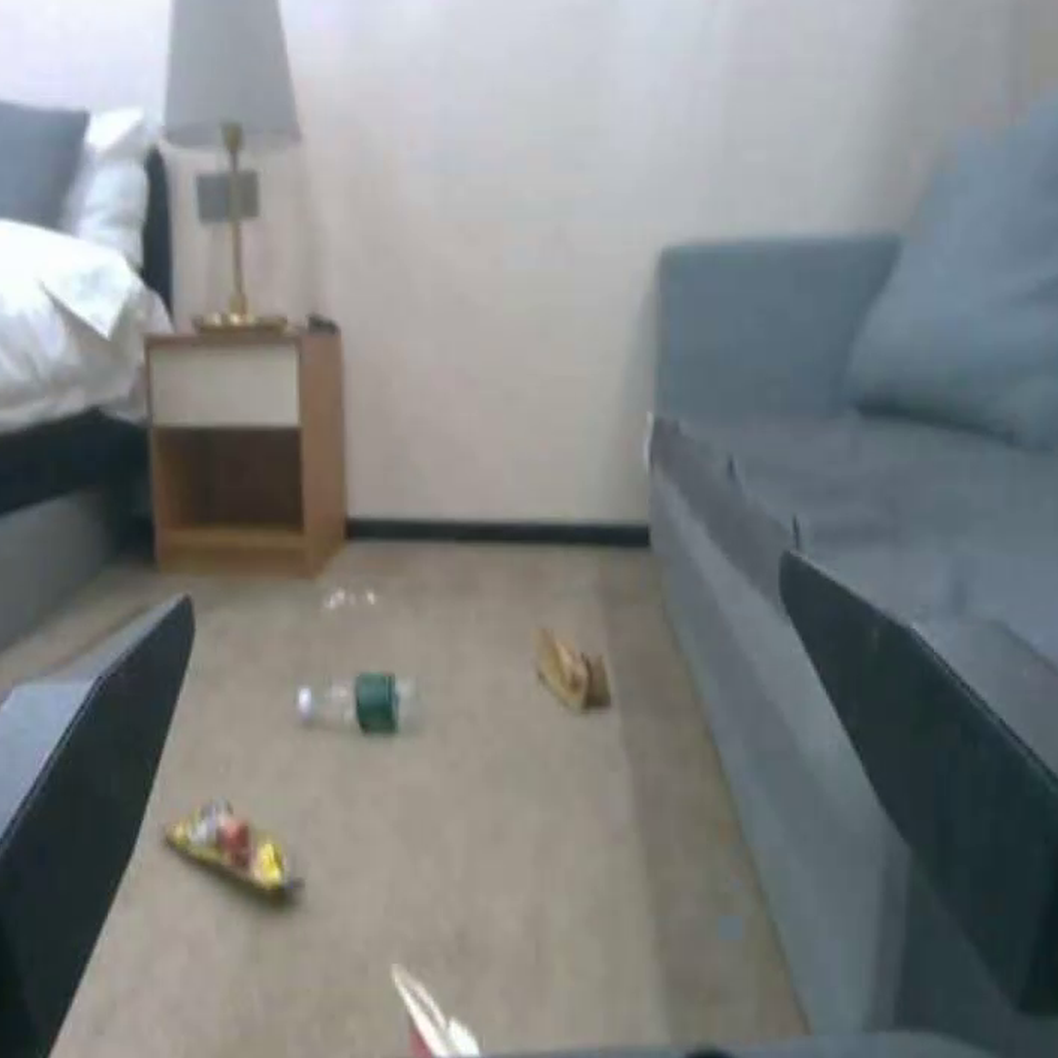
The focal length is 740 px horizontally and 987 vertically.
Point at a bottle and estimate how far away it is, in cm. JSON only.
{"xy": [373, 702], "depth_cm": 106.3}
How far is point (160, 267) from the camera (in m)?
2.011
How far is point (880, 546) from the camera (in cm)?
55.3
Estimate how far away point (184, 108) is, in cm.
163.8
